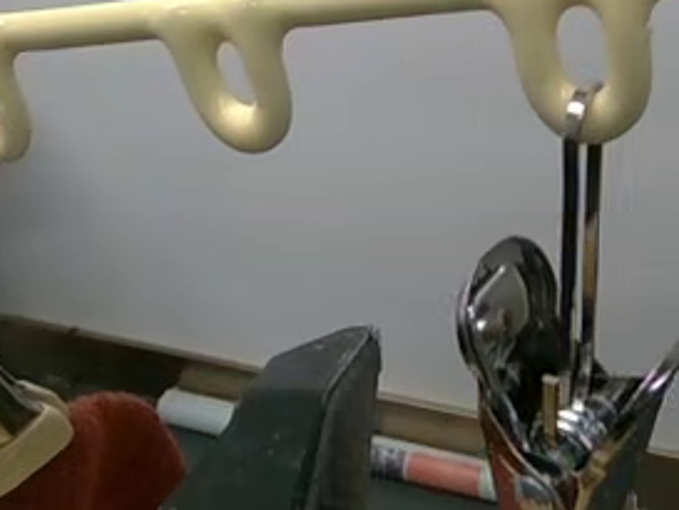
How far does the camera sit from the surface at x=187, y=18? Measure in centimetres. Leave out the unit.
13.0
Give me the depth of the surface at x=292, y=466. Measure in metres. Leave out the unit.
0.074
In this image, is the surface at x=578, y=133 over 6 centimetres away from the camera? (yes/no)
yes
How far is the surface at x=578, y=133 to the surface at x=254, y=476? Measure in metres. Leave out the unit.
0.072
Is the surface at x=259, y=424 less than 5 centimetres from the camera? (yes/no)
no
